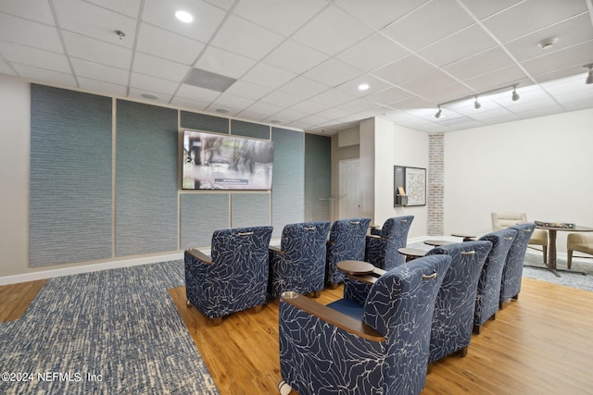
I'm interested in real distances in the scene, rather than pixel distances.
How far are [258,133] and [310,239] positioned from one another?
12.7ft

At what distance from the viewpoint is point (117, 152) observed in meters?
4.34

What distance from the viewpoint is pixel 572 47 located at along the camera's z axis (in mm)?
2854

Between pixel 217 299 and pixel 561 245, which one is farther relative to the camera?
pixel 561 245

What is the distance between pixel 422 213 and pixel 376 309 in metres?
6.61

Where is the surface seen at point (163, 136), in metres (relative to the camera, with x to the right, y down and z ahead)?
(-2.48, -1.14, 4.79)

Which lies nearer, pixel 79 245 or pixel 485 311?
pixel 485 311

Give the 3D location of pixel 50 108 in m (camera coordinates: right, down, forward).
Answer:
(-3.68, -1.33, 3.84)

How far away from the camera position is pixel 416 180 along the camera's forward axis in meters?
6.84

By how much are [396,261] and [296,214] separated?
3.22 meters

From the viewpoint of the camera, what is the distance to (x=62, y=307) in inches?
111

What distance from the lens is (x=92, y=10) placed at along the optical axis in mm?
2305

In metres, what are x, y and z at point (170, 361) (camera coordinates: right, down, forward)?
(-0.96, 1.24, 1.94)

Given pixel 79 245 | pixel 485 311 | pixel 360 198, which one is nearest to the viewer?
pixel 485 311

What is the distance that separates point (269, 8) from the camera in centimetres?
228

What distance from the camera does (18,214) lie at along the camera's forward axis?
3.67 metres

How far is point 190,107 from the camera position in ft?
16.4

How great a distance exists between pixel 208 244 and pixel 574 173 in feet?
24.2

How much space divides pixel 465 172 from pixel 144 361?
7461 millimetres

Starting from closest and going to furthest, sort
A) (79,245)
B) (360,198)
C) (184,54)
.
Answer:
(184,54)
(79,245)
(360,198)

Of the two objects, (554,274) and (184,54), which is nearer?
(184,54)

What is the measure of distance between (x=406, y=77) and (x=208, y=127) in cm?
376

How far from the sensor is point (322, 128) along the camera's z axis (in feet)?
21.7
